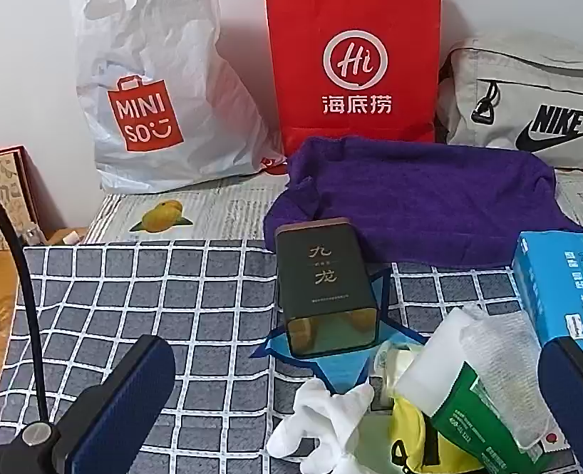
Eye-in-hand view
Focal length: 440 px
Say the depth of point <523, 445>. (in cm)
25.6
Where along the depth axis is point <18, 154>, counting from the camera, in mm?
756
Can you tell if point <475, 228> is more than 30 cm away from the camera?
Yes.
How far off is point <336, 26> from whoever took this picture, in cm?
51.2
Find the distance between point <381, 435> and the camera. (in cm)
31.7
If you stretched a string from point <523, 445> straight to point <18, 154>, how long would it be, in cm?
93.3
